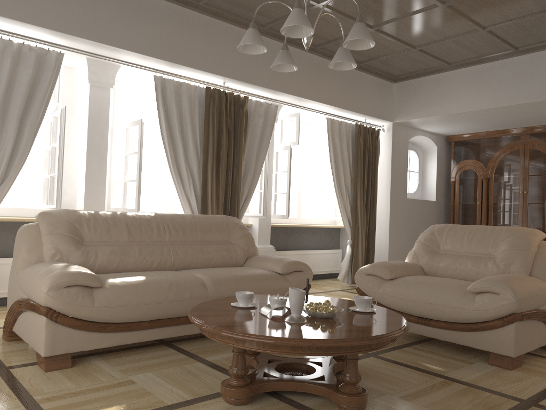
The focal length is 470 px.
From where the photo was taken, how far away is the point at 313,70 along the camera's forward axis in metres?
5.65

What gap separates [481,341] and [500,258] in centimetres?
75

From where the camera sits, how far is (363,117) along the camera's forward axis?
6.47m

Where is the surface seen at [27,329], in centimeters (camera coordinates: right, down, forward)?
(-147, 74, 283)

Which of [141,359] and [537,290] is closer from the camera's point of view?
[141,359]

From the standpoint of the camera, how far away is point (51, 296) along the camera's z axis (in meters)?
2.59

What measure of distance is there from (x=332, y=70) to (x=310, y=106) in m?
0.52

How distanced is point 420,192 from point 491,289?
15.5 ft

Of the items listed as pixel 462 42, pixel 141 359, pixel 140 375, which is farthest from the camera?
pixel 462 42

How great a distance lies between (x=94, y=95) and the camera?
14.7 ft

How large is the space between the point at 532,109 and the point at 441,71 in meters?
1.18

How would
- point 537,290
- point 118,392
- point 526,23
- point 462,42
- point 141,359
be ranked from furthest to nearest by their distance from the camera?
1. point 462,42
2. point 526,23
3. point 537,290
4. point 141,359
5. point 118,392

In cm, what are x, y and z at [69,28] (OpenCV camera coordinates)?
(-164, -142, 381)

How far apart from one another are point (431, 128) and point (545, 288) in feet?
13.8

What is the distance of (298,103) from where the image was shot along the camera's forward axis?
228 inches

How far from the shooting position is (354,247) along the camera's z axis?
633 cm

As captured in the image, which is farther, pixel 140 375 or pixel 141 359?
pixel 141 359

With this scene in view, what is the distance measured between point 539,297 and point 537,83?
3.12 m

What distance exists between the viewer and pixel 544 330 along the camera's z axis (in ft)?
10.7

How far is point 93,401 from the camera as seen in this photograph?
2228 millimetres

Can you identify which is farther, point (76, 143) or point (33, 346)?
point (76, 143)

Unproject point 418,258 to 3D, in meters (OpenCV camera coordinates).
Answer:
(1.26, 0.46, 4.07)

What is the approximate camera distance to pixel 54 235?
3.17m
